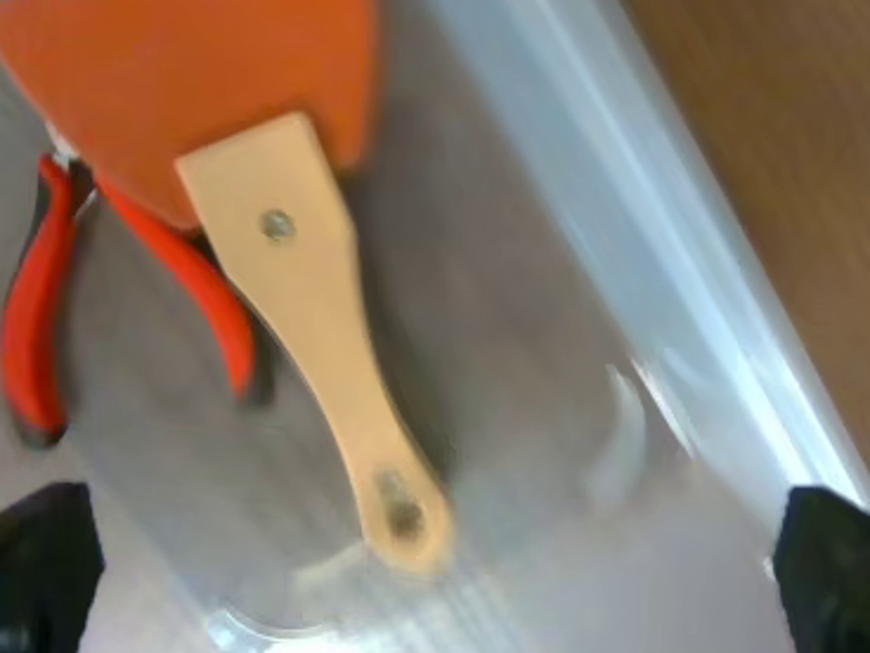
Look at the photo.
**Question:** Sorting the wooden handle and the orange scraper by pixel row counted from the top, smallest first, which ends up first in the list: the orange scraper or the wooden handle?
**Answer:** the orange scraper

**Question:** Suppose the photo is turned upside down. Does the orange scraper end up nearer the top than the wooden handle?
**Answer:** no

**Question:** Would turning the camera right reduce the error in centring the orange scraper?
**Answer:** no

